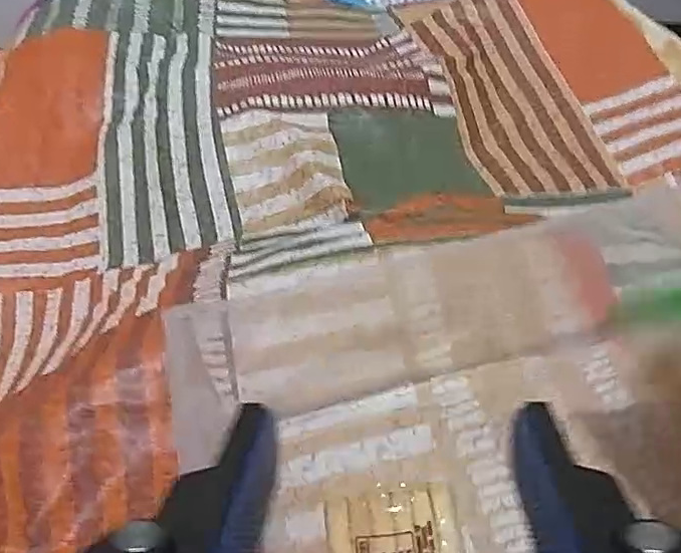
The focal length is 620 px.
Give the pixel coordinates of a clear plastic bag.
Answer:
(398,317)

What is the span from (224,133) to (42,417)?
10.34 inches

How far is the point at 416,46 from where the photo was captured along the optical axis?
0.56m

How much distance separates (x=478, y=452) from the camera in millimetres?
236

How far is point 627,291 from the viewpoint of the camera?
292 millimetres

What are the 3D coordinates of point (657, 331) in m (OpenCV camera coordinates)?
(0.153, 0.028, 0.271)

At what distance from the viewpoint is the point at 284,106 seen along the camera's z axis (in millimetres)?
461

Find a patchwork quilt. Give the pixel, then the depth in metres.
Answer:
[297, 136], 0.442 metres

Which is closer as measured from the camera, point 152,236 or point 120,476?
point 120,476

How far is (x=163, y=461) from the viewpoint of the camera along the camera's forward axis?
24.1cm

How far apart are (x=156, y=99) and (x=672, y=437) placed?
1.463 feet

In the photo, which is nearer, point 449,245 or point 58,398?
point 58,398

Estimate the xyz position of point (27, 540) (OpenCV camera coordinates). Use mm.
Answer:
(-131, 108, 214)

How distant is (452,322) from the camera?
283 mm

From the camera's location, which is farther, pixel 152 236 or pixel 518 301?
pixel 152 236

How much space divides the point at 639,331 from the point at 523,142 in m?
0.26

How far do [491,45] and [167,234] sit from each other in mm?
359

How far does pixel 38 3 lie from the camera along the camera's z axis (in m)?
0.59

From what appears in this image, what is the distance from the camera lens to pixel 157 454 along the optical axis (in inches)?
9.56
